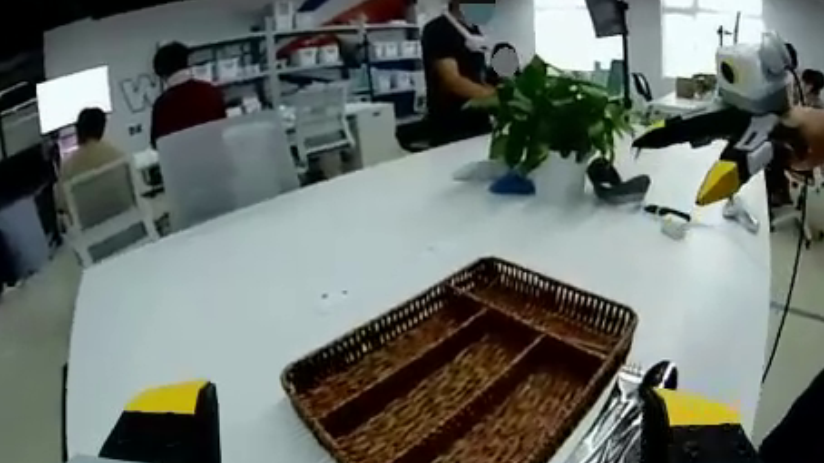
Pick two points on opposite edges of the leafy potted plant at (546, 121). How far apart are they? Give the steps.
Physical size ≈ 26.3 cm
Edges: (499, 84), (592, 157)
Size in pixels = √((592 − 499)² + (157 − 84)²) = 118 px
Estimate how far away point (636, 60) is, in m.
4.75
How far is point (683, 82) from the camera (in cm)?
337.2
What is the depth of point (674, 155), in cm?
122.4
